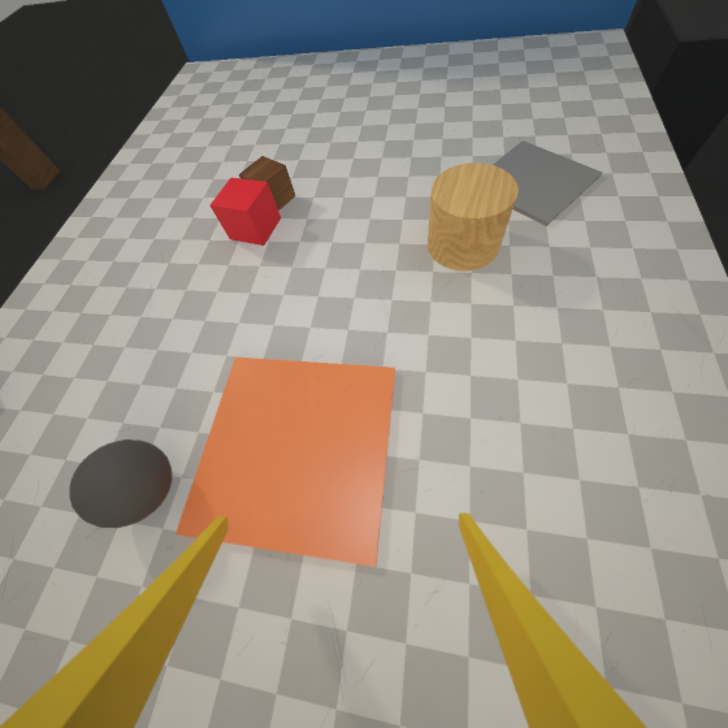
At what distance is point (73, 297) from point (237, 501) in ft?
0.75

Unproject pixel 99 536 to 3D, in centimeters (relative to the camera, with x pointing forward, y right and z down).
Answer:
(18.4, -14.4, 9.4)

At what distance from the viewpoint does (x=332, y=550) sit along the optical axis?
16.4cm

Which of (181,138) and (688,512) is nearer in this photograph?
(688,512)

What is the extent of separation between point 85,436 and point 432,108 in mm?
404

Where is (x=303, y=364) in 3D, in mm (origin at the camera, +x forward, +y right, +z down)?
(214, -38, 0)

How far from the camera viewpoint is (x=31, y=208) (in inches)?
73.81

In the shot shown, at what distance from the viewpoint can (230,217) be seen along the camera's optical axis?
257 mm

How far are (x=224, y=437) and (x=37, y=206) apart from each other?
258.8cm

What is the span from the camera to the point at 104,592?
0.562ft

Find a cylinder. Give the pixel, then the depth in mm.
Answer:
[469, 215], 201 mm

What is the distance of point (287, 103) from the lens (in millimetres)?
373

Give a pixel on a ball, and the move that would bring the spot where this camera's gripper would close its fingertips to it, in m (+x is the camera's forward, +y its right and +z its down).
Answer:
(120, 484), offset (0.008, -0.104, -0.013)

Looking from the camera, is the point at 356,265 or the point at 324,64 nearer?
the point at 356,265

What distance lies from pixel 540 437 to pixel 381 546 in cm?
10.1

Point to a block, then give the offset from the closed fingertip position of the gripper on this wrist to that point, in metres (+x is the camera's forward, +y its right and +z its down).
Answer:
[246,211], offset (0.097, -0.076, -0.179)

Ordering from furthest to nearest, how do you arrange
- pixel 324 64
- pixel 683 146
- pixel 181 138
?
pixel 683 146, pixel 324 64, pixel 181 138

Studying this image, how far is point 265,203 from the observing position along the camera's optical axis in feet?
0.86

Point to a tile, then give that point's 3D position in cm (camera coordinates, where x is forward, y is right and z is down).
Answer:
[297,459], at (18.6, -3.7, 5.3)

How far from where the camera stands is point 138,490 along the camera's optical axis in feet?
0.53

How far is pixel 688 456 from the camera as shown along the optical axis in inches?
6.65
